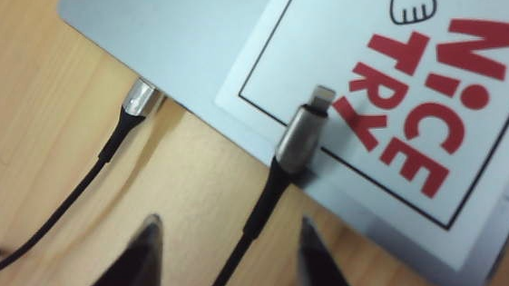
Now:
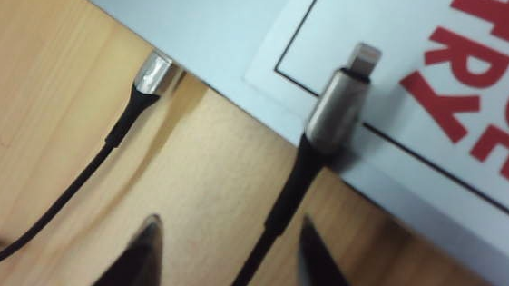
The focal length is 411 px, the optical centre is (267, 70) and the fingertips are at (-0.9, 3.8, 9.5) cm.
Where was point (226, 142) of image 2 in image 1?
[202, 155]
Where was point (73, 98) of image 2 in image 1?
[67, 119]
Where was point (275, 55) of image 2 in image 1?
[238, 83]
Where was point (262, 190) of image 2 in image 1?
[233, 195]
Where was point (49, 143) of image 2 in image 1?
[46, 160]
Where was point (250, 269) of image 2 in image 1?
[230, 267]
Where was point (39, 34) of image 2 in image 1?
[35, 60]
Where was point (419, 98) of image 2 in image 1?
[345, 117]
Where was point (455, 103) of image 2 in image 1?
[370, 121]
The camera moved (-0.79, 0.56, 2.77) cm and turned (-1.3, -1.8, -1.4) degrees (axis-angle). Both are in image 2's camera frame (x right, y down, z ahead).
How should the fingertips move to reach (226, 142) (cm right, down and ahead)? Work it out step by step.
Match in image 1: (202, 155)
Lens distortion: small
With the camera's turn undone = (202, 155) rotated by (1.3, 1.8, 1.4) degrees = (214, 144)
Shift in x = 214 − 226 = -12 px
Pixels from centre = 214 − 267 = -53 px
Depth = (focal length × move right − pixels from centre × move ahead) ÷ shift = (411 × (-0.79) − (-53) × 2.77) ÷ (-12) = (-324.69 − (-146.81)) ÷ (-12) = -177.88 ÷ (-12) = 14.8 cm
Right of the camera = (x − centre x) × depth ÷ focal length = (226 − 267) × 14.8 ÷ 411 = -1.5 cm
Down from the camera = (y − centre y) × depth ÷ focal length = (142 − 70) × 14.8 ÷ 411 = 2.6 cm
From the fingertips = (right, down, depth) − fingertips = (-1.5, 2.6, 14.8) − (-0.9, 3.8, 9.5) = (-0.6, -1.2, 5.3) cm
Is that point where the fingertips would close? no
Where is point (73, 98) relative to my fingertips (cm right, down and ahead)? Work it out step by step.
Match in image 1: (67, 119)
Lens distortion: small
With the camera's turn undone = (67, 119) rotated by (1.3, 1.8, 1.4) degrees = (82, 104)
Shift in x = 82 − 73 = 9 px, too small to triangulate
Estimated depth ≈ 20.3 cm
Right of the camera = (x − centre x) × depth ÷ focal length = (73 − 267) × 20.3 ÷ 411 = -9.6 cm
Down from the camera = (y − centre y) × depth ÷ focal length = (98 − 70) × 20.3 ÷ 411 = 1.4 cm
From the fingertips = (right, down, depth) − fingertips = (-9.6, 1.4, 20.3) − (-0.9, 3.8, 9.5) = (-8.7, -2.4, 10.8) cm
Is that point where the fingertips would close? no
